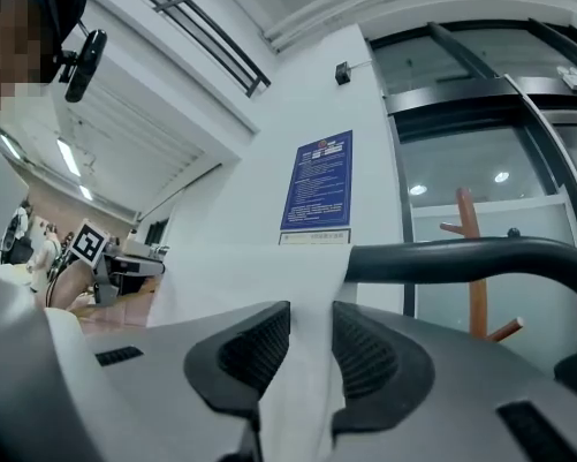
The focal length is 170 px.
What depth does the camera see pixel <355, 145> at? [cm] 62.3 centimetres
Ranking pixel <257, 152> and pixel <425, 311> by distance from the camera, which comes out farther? pixel <257, 152>
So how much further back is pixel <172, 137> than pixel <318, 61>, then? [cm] 26.7 centimetres
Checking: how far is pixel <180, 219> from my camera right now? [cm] 180.2 centimetres
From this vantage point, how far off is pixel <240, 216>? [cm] 97.8 centimetres
